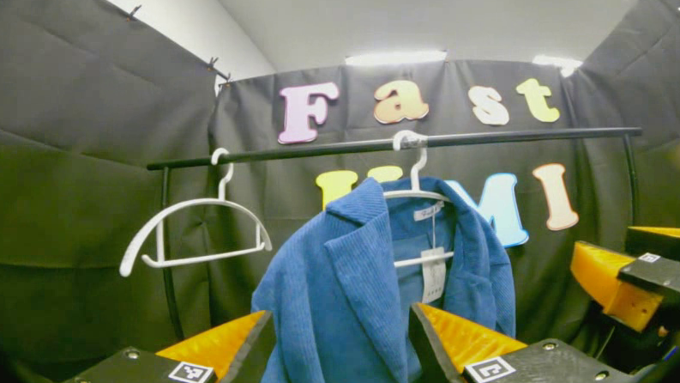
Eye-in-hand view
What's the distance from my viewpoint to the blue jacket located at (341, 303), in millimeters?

About 258 millimeters

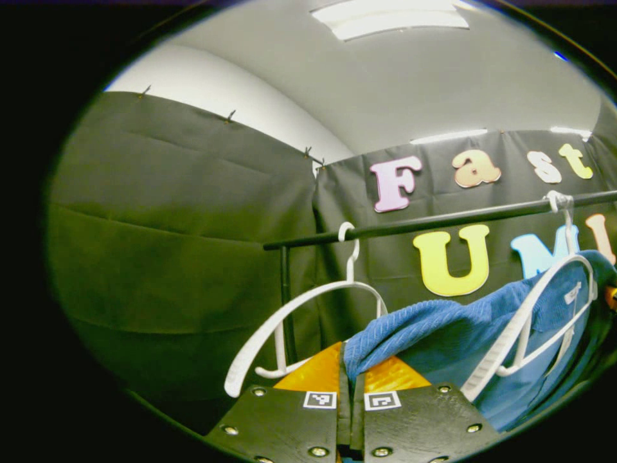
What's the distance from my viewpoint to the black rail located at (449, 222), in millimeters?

About 199 millimeters

